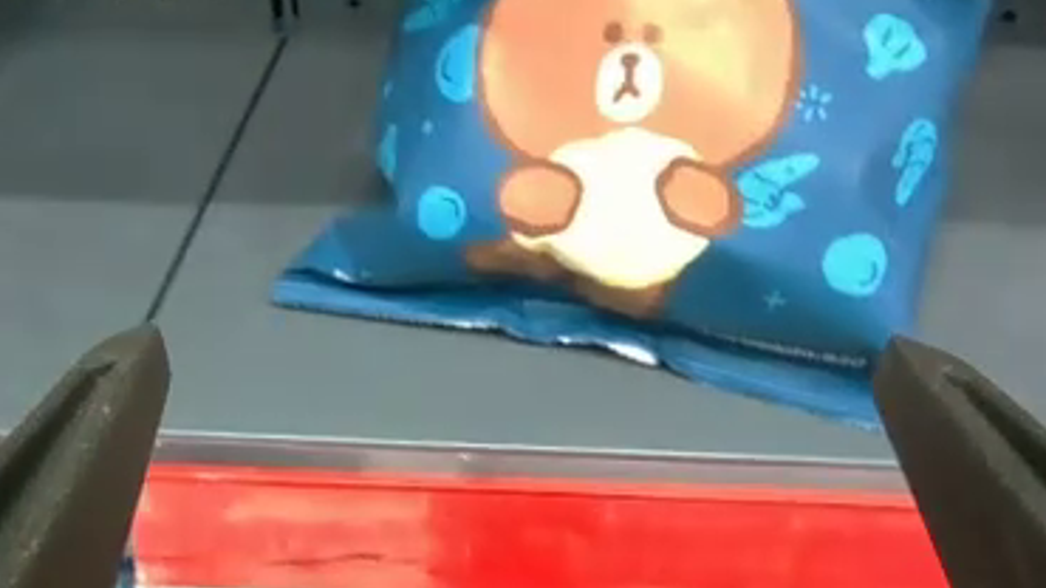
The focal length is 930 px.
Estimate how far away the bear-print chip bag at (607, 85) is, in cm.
27.8
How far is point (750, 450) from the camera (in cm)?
26.2
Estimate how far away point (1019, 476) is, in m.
0.10
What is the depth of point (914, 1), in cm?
27.1
